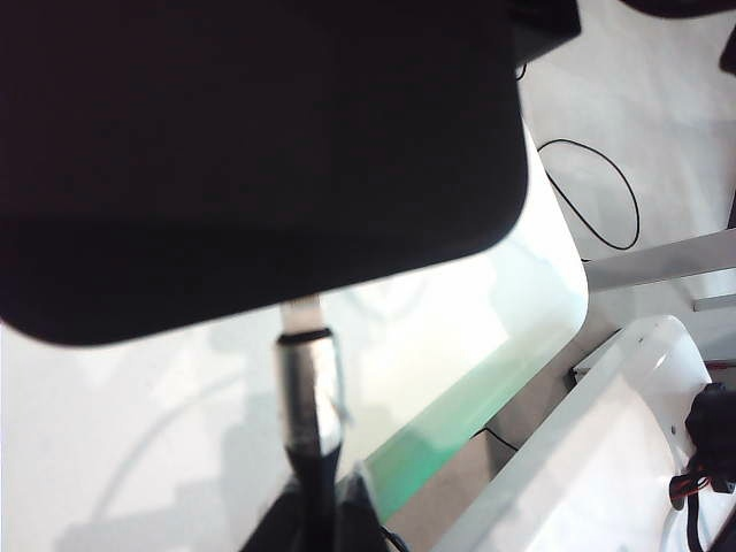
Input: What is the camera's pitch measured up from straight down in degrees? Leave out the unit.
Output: 39
